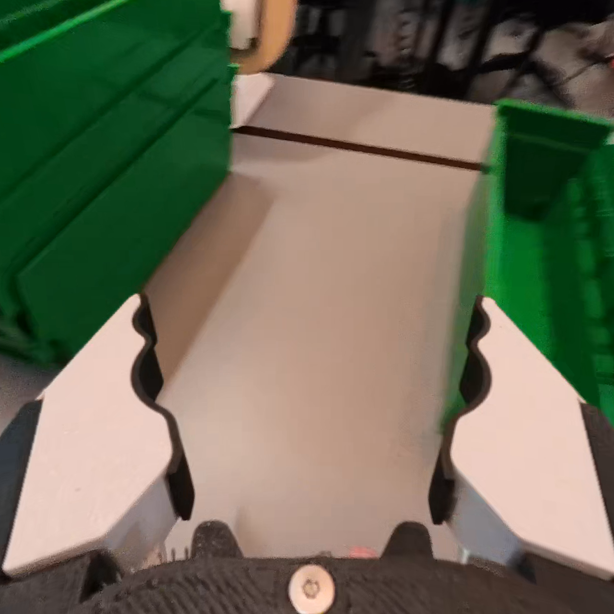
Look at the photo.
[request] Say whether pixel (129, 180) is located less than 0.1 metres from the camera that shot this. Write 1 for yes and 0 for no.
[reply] 0
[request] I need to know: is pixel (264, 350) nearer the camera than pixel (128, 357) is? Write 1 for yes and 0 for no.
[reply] 0
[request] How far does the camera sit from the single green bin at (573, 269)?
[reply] The camera is 0.314 metres from the single green bin at (573, 269).
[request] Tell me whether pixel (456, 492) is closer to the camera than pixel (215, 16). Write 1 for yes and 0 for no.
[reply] 1
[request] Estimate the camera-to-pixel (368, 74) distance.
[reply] The depth is 2.215 metres.
